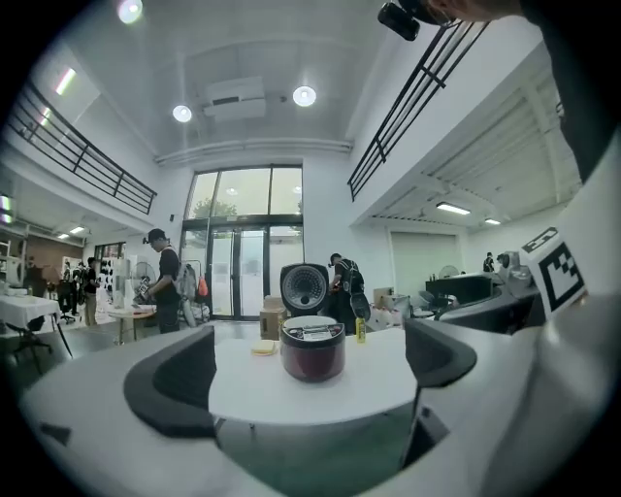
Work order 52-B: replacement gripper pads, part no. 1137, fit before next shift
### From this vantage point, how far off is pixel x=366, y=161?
2.99 m

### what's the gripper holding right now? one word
Nothing

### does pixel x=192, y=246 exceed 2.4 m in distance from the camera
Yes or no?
yes

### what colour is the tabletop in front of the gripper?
White

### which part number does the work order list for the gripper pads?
The work order lists part no. 1137.

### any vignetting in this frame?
Yes, the corners are black from the round fisheye view.

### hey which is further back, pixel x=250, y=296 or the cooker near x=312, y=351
pixel x=250, y=296

